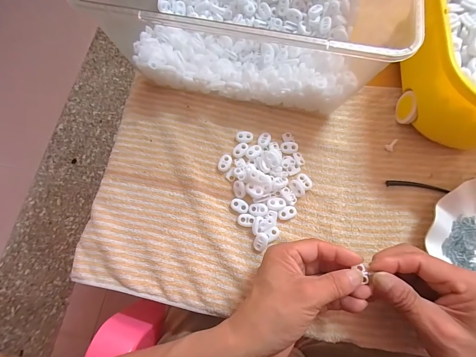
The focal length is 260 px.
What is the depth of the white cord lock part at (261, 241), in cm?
29.8
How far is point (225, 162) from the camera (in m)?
0.32
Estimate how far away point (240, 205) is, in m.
0.31
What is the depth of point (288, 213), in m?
0.30
